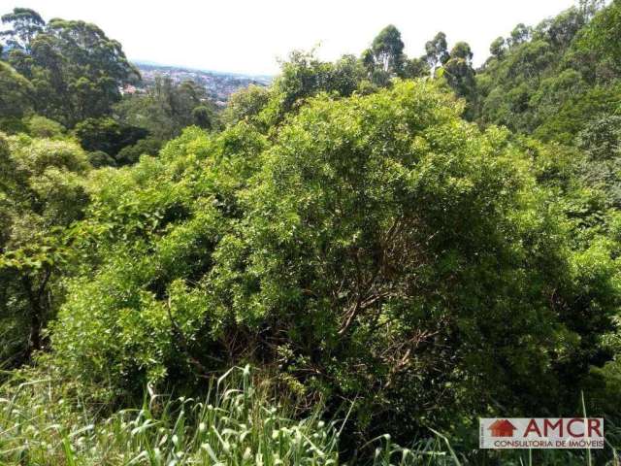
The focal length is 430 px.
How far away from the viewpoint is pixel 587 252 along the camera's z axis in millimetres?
5199

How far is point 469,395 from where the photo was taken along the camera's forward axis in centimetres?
411

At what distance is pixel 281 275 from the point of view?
11.9 ft

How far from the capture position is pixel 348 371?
12.3 feet

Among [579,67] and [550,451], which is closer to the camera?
[550,451]

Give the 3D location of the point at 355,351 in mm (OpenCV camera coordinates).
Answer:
(402, 1060, 3814)

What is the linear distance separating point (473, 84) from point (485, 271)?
165 ft

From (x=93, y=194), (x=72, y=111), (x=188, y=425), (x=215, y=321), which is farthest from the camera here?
(x=72, y=111)

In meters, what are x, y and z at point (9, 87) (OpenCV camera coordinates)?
(-16.43, -7.91, 23.33)

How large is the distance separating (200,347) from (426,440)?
2174 mm

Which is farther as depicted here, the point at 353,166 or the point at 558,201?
the point at 558,201

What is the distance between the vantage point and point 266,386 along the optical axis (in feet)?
10.6

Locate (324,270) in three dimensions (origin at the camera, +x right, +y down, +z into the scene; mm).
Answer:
(125, 332, 3803)

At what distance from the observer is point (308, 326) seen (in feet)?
12.7

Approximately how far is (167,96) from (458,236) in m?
35.8

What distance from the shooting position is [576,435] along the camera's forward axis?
369 cm

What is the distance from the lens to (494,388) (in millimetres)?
3922

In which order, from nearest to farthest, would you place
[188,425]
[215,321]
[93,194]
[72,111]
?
[188,425]
[215,321]
[93,194]
[72,111]

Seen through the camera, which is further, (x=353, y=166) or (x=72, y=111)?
(x=72, y=111)

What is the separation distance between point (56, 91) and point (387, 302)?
35863 mm

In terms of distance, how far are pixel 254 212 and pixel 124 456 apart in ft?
6.72

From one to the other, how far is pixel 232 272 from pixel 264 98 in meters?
10.9

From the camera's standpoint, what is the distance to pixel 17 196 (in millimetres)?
6414
